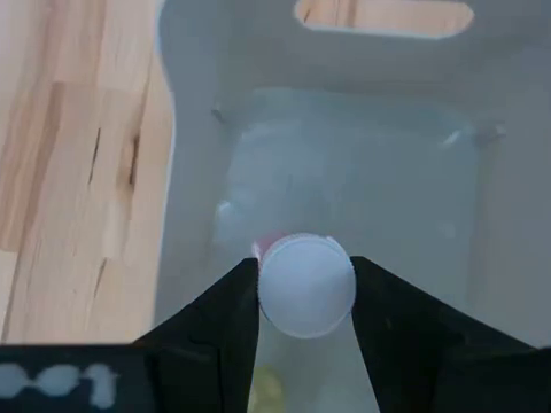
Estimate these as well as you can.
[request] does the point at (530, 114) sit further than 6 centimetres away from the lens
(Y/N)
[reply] Y.
